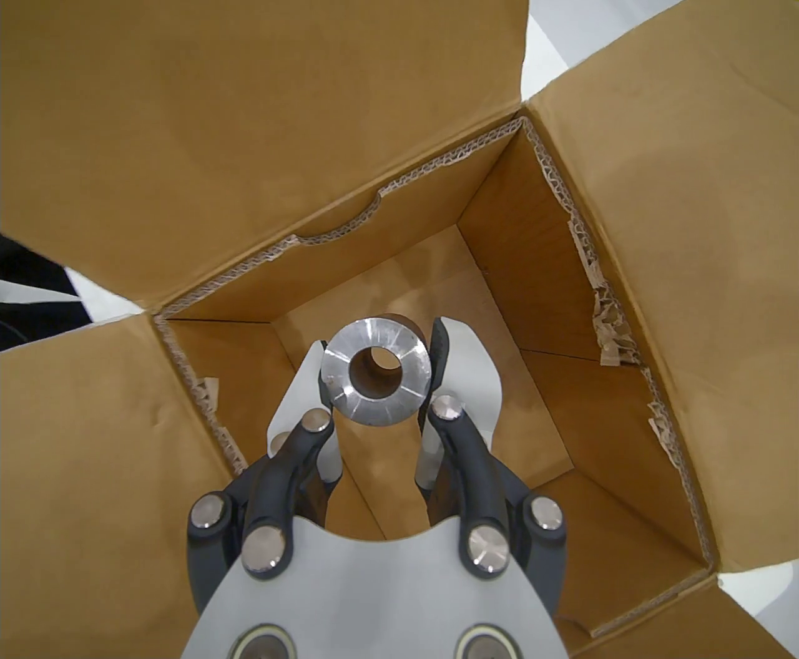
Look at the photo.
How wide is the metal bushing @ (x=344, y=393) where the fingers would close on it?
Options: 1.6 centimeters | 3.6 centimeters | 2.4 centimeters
3.6 centimeters
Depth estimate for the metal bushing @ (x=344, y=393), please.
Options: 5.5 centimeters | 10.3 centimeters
10.3 centimeters
